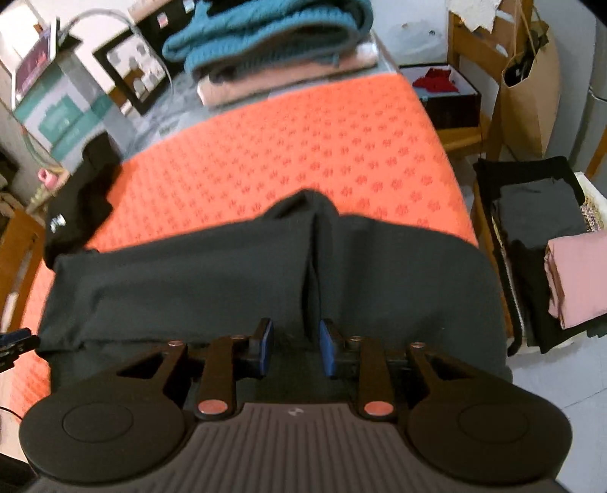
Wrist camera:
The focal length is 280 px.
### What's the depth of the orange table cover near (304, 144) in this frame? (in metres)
0.31 metres

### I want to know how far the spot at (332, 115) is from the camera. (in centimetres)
32 centimetres

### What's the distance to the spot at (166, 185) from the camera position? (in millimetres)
374 millimetres

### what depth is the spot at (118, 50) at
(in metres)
0.52 metres

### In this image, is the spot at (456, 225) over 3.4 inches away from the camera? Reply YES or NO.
YES

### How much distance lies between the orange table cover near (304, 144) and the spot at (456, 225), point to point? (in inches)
8 inches

